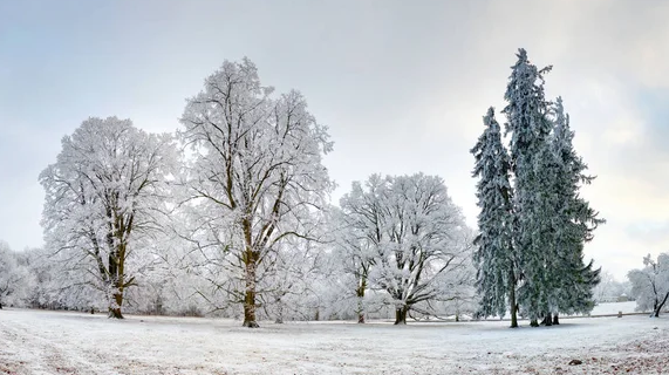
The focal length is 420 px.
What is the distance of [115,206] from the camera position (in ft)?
91.8

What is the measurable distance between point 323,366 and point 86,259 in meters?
24.6

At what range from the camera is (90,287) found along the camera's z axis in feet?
93.5

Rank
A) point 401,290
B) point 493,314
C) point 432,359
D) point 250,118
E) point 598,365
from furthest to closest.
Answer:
point 401,290, point 493,314, point 250,118, point 432,359, point 598,365

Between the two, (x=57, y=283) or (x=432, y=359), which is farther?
(x=57, y=283)

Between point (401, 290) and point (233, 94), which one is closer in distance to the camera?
point (233, 94)

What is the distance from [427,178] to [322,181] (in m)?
15.6

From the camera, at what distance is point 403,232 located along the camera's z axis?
122 feet

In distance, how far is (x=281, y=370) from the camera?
35.9ft

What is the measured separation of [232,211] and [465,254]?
23440 mm

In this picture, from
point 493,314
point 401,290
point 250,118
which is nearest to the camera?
point 250,118

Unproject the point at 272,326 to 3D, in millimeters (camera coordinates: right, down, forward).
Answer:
(-3795, 8506, 25804)

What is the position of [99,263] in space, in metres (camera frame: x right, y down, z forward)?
(-15.64, 5.02, 28.19)

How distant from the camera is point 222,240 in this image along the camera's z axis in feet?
77.2

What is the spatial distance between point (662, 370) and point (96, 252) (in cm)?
2975

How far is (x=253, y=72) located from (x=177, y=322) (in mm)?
16420

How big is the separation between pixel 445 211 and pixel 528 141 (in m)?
8.92

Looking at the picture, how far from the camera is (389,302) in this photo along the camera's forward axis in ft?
115

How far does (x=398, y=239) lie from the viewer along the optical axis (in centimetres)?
3700

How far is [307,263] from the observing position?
80.8 feet

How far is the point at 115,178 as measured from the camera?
2828 centimetres

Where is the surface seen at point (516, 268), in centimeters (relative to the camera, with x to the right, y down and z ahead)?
(1258, 564, 2890)

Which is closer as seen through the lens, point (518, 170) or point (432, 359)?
point (432, 359)
